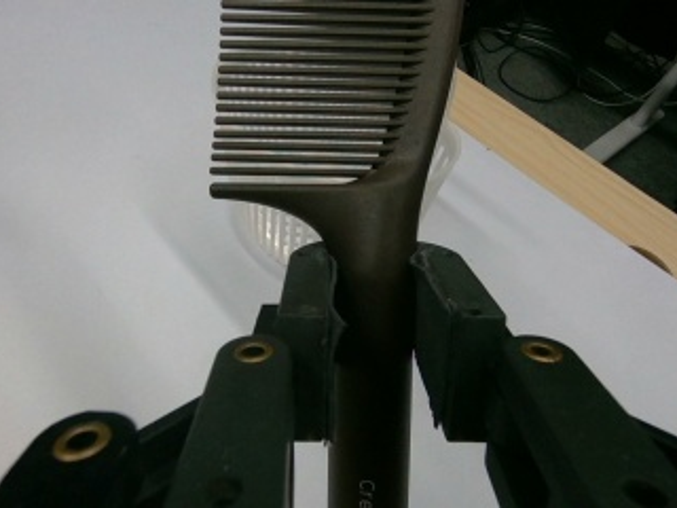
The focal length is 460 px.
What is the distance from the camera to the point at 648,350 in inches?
11.27

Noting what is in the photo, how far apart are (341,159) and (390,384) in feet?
0.153

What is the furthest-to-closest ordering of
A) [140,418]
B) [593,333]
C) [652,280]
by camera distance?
[652,280] → [593,333] → [140,418]

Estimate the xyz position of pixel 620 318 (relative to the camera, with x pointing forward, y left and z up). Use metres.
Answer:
(0.297, -0.182, -0.042)

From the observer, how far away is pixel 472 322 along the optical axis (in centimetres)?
7.2

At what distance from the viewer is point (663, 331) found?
0.295 metres

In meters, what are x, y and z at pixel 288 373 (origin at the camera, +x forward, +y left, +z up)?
(0.065, 0.007, -0.017)

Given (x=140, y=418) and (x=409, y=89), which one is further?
(x=140, y=418)

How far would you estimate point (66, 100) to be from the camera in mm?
356

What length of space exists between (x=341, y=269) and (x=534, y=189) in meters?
0.307

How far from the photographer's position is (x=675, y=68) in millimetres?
1309

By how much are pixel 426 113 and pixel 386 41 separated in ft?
0.054

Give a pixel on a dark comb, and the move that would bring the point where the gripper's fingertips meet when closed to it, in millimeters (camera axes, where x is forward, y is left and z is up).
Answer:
(352, 136), offset (-19, 5, 30)

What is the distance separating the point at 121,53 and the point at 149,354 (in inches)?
11.23

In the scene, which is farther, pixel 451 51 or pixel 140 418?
pixel 140 418

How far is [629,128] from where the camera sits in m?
1.453

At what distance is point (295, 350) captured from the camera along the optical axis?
7.5 centimetres

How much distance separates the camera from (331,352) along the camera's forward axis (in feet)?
0.249
